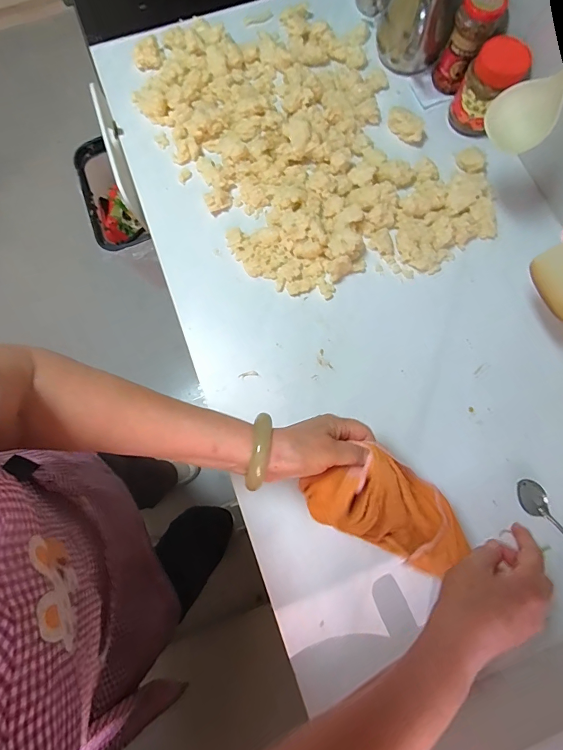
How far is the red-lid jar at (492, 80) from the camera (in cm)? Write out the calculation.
Edge pixels: (523, 40), (452, 128)
True size ≈ 17.1 cm
Size in the image = √((523 − 452)² + (128 − 40)²) = 113 px
Focal length ≈ 390 px
Depth = focal length × true size ÷ size in the image = 390 × 17.1 ÷ 113 = 59.0 cm
